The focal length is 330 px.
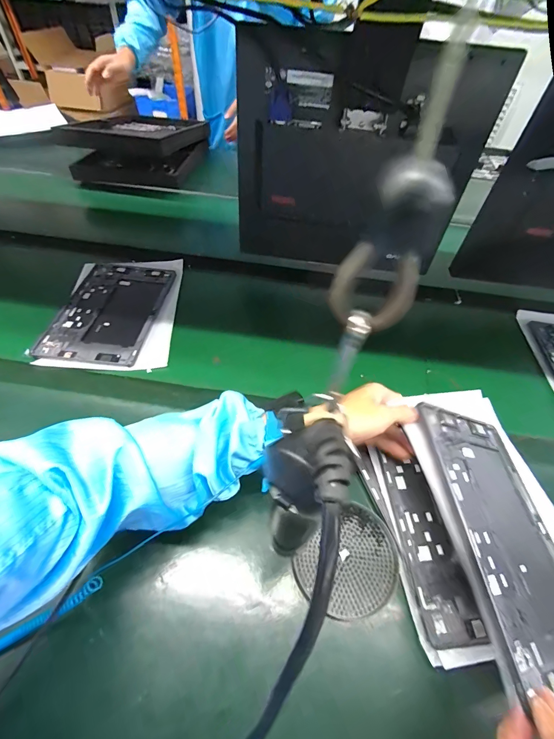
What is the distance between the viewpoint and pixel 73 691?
0.305 meters

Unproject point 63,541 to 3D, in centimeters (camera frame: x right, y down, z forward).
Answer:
(-16.8, 13.6, 25.7)

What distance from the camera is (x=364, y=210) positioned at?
21.37 inches

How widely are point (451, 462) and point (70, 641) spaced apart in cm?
42.3

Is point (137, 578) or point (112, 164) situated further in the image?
point (112, 164)

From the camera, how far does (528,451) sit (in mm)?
462

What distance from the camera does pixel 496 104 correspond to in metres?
0.448

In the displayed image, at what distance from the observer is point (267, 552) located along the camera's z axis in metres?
0.373

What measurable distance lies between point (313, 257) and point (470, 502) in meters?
0.483

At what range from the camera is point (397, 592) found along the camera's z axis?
34.6cm

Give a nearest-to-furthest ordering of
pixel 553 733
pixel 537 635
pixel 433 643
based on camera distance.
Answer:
1. pixel 553 733
2. pixel 537 635
3. pixel 433 643

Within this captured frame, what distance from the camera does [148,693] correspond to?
301 mm

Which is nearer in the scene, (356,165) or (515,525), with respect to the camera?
(515,525)

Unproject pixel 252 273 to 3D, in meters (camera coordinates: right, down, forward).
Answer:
(-0.055, -0.210, 0.714)

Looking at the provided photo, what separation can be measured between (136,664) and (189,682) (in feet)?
0.178

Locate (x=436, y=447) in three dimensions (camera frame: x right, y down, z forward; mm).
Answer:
(171, 84, 351)

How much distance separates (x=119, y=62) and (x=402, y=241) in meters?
1.089

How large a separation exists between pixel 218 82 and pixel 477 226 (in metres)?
1.057

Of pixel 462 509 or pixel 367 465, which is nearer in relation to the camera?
pixel 462 509

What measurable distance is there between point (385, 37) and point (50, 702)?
789 mm

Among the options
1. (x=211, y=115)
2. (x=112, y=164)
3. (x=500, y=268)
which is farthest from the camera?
(x=211, y=115)

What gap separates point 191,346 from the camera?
0.545 m

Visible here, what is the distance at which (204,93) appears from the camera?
45.59 inches
